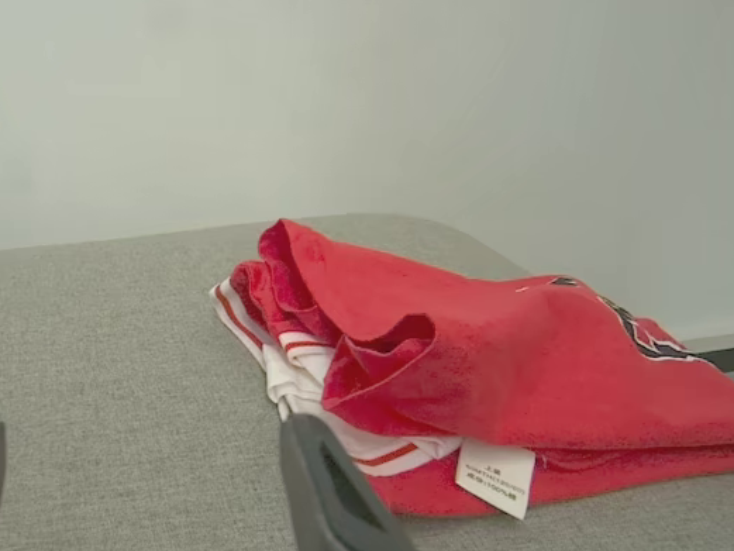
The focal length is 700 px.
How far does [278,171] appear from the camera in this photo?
0.696 metres

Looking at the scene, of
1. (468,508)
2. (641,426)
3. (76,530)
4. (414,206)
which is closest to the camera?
(76,530)

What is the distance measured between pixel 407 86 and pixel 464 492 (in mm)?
525

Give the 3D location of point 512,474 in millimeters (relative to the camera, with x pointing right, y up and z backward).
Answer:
(51, -73, -268)

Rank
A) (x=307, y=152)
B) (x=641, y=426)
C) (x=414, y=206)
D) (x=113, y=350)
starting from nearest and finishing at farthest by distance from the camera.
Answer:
(x=641, y=426) < (x=113, y=350) < (x=307, y=152) < (x=414, y=206)

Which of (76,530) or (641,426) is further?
(641,426)

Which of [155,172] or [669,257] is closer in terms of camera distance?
[155,172]

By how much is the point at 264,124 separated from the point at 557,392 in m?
0.458

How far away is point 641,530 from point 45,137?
0.537m

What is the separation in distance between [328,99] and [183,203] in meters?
0.166

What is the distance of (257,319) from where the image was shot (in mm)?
338

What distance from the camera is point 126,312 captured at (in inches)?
14.16

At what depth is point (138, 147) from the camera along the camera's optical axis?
0.627 metres

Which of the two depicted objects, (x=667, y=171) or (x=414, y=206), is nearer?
(x=414, y=206)

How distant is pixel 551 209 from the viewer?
2.794 ft

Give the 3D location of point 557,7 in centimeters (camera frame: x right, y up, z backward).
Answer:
(16.7, 24.5, -74.7)

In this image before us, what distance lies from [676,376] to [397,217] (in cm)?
28.4

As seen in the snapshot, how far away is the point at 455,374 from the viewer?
0.794 ft

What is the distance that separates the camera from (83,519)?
0.738 ft

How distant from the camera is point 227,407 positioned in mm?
292

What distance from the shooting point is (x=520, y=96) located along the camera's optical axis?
77.3 centimetres

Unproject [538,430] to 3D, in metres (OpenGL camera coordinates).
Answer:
(0.060, -0.057, -0.271)

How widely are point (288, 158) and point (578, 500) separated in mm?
484
